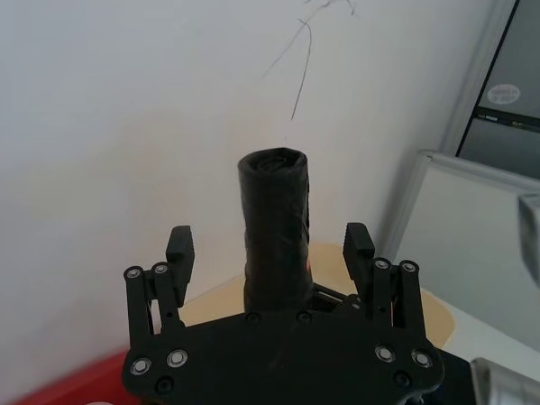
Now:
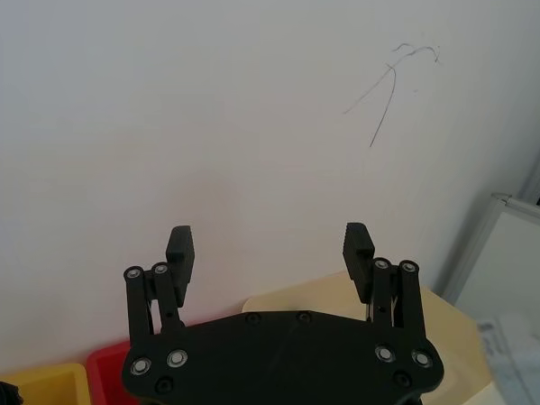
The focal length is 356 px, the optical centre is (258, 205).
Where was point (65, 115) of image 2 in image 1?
out of view
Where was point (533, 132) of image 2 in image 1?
[448, 83]
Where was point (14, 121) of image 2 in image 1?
out of view
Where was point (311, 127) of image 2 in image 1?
[221, 101]
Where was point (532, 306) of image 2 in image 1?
[462, 254]
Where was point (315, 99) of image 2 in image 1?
[220, 67]
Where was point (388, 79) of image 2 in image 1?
[304, 37]
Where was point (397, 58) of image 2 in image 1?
[310, 10]
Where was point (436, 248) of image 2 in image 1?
[371, 212]
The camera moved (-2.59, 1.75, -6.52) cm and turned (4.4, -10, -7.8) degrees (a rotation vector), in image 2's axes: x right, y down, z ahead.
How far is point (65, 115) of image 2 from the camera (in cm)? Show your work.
Match in image 1: out of view, so can't triangulate
Depth ≈ 27.4 cm
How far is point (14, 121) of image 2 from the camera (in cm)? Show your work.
Match in image 1: out of view, so can't triangulate
Depth ≈ 25.6 cm
